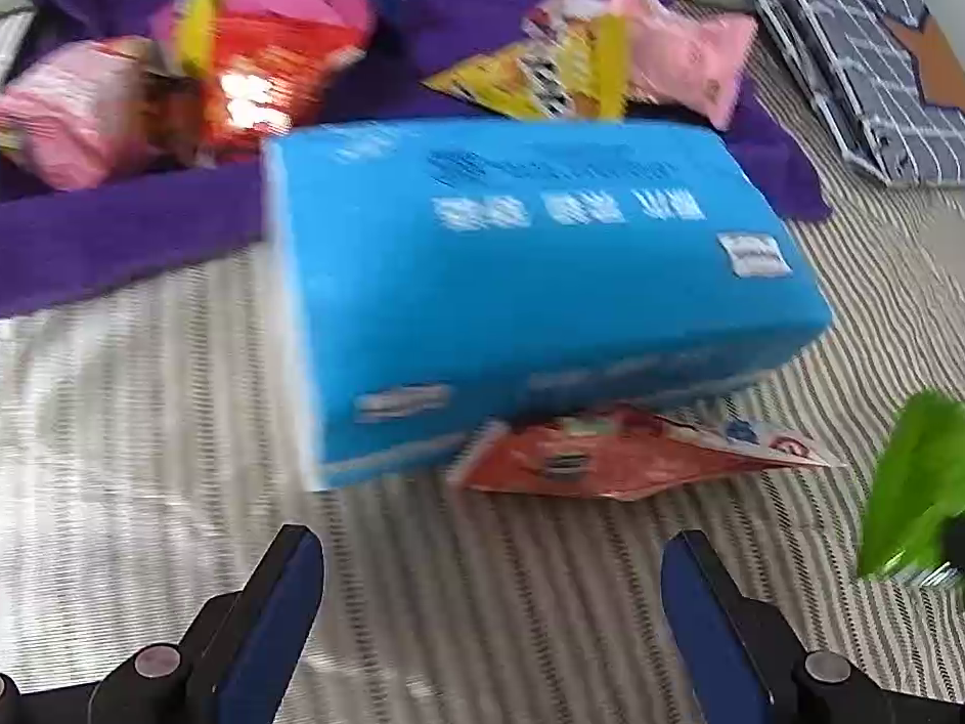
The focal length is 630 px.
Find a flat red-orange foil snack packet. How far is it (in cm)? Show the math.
Location: (614, 460)
Opposite edges: (631, 407), (646, 497)
Size in pixels = sqrt((646 - 631)^2 + (497 - 407)^2) = 91 px
Real size: about 2.6 cm
Distance from the camera = focal length * real size / size in pixels = 630 * 2.6 / 91 = 18.0 cm
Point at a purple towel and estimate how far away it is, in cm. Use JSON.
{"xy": [90, 235], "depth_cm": 15.9}
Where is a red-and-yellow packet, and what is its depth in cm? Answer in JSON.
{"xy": [264, 40], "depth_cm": 18.4}
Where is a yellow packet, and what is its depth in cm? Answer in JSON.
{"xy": [542, 71], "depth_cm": 22.5}
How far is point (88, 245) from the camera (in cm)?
16.0
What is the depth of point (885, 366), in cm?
25.4
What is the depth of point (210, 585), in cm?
14.9
